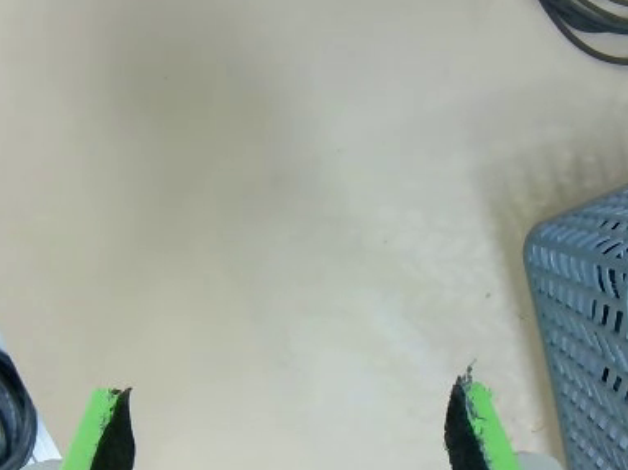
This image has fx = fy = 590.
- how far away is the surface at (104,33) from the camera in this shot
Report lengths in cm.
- 29.6 centimetres.
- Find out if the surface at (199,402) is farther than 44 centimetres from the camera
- No.
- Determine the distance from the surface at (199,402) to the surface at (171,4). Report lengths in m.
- 0.224 metres.
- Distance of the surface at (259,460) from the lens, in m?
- 0.336 metres.
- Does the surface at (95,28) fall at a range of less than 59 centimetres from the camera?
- Yes.
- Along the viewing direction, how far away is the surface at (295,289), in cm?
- 32.4 centimetres.
